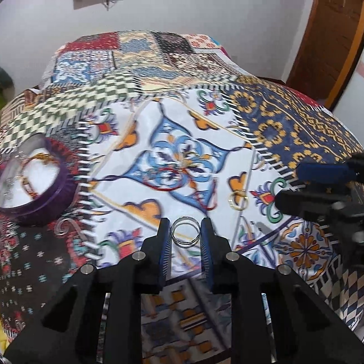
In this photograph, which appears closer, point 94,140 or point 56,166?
point 56,166

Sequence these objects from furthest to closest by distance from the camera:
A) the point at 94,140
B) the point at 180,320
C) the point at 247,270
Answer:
the point at 94,140
the point at 180,320
the point at 247,270

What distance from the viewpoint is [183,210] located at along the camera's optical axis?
0.14 m

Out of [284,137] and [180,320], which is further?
[284,137]

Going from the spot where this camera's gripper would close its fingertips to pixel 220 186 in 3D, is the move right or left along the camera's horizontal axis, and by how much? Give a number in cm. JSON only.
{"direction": "right", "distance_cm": 3.4}

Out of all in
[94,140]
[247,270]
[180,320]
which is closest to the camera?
[247,270]

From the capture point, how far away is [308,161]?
0.14 m

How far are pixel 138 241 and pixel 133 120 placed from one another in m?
0.13

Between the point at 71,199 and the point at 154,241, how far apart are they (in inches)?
3.93

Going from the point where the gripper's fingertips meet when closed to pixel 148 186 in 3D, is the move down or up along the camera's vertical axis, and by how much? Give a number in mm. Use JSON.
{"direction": "up", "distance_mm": 29}

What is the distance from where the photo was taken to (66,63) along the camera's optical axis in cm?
35.1

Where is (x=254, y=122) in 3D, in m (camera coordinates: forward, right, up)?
(0.214, 0.100, 0.082)

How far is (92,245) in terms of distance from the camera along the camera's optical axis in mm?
117

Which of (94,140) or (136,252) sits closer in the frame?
(136,252)

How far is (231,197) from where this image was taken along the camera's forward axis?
0.16 meters

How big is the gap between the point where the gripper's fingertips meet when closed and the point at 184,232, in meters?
0.007

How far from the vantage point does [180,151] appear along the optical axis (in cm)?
18.1

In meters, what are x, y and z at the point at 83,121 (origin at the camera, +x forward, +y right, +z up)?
(0.180, -0.123, 0.075)

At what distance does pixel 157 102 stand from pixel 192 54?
0.52 meters

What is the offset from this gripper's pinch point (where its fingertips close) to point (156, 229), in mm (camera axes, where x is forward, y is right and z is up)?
(2, -24, -4)

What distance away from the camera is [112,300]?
1.99 inches

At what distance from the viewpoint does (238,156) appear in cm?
18.9

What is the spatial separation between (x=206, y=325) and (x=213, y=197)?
0.359 feet

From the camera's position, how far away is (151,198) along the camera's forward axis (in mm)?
148

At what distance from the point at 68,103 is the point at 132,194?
18.6 centimetres

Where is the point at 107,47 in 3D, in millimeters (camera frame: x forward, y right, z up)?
(449, -285, 502)

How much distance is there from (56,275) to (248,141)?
0.25 metres
